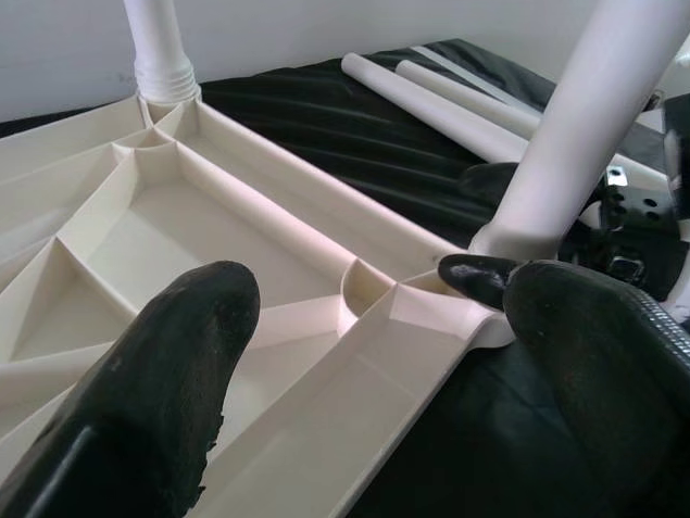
[request] Point [512, 293] or point [57, 387], farther from camera?
A) point [57, 387]
B) point [512, 293]
[reply] A
[request] Tell me: point [513, 210] or point [609, 79], which is nearer the camera?
A) point [609, 79]
B) point [513, 210]
[reply] A
[request] which of point [638, 21] and point [29, 241] does the camera see from farther away
A) point [29, 241]
B) point [638, 21]
[reply] A
[request] depth of point [317, 454]
A) 19.6 centimeters
B) 31.8 centimeters
C) 12.0 centimeters
D) 7.4 centimeters
[reply] A
[request] Report the point-to-point distance between point [638, 21] and point [513, 210].
A) 67.5 centimeters
B) 9.2 centimeters
C) 34.7 centimeters
D) 17.9 centimeters
[reply] B
